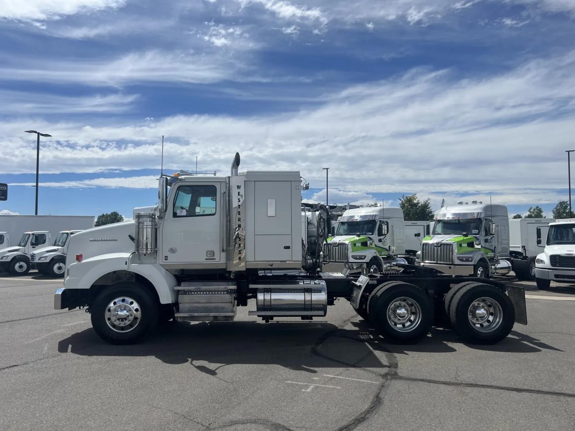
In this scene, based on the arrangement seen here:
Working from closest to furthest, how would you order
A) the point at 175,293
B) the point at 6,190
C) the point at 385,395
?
the point at 385,395 → the point at 175,293 → the point at 6,190

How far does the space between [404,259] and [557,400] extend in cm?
1445

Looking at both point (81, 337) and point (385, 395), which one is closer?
point (385, 395)

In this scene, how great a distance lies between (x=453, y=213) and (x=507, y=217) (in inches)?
110

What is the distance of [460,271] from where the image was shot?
9.63 meters

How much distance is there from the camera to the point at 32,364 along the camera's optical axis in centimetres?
656

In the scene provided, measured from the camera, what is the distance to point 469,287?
8.05m

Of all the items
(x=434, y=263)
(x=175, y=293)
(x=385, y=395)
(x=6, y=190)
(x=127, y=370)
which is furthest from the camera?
(x=6, y=190)

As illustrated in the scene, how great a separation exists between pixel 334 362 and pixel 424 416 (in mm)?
2137

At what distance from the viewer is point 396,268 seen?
10141 millimetres

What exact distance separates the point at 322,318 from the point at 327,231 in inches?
100

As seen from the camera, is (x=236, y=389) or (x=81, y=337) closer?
(x=236, y=389)

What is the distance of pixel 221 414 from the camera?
15.6 ft

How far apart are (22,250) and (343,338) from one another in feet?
68.2

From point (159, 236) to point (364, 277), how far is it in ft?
12.4

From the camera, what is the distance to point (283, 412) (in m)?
4.81

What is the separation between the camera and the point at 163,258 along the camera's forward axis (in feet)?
25.5

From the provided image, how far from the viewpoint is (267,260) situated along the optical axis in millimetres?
7766

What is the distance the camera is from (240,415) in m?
4.71

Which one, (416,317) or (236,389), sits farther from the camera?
(416,317)

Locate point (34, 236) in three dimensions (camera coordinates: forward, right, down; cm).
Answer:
(2308, -1291, 109)

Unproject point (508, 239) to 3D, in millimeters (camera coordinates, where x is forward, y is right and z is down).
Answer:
(19719, 9605, 1052)

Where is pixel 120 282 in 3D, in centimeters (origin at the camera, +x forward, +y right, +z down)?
(785, -290, 117)
